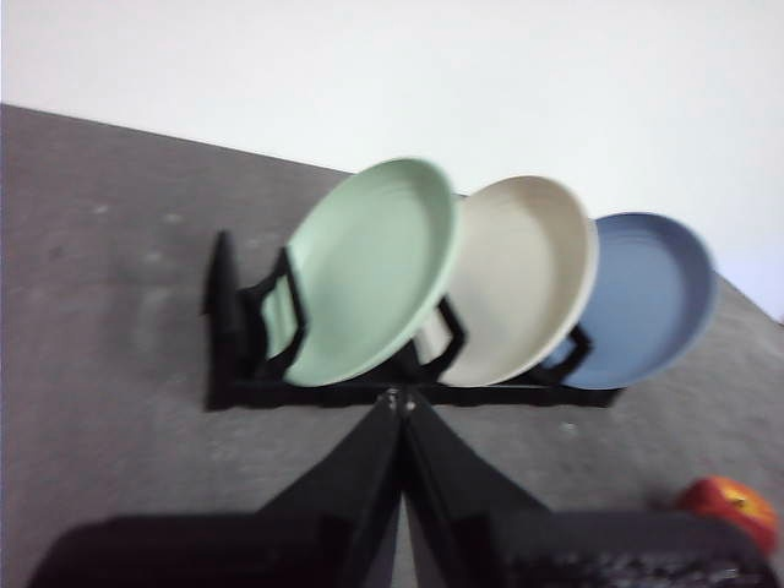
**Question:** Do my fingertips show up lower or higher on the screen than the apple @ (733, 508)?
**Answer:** Higher

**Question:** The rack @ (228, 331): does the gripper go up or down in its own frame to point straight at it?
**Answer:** Down

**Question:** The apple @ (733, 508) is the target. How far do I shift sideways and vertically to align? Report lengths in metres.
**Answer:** Right: 0.249 meters and down: 0.225 meters

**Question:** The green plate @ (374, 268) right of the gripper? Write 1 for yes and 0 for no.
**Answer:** 0

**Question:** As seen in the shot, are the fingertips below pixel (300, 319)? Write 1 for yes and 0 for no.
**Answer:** 1

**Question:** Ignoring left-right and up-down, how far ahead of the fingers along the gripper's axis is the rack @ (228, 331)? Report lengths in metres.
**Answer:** 0.219 meters

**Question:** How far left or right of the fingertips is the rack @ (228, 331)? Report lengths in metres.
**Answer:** Left: 0.113 meters

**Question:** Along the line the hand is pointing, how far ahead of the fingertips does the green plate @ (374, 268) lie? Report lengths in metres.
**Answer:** 0.312 meters

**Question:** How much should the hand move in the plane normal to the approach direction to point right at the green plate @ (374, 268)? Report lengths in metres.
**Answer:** Left: 0.022 meters and down: 0.066 meters

